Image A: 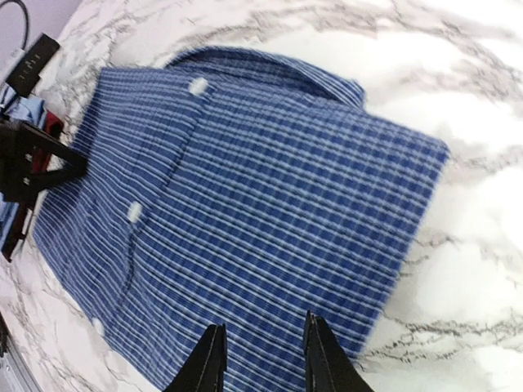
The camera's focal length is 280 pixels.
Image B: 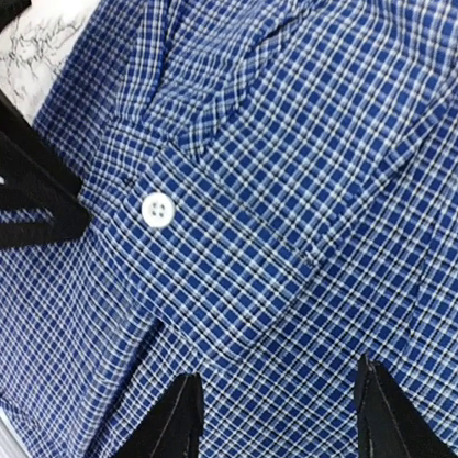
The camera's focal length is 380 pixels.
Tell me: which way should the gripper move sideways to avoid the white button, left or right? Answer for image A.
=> Right
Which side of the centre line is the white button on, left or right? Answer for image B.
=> Left
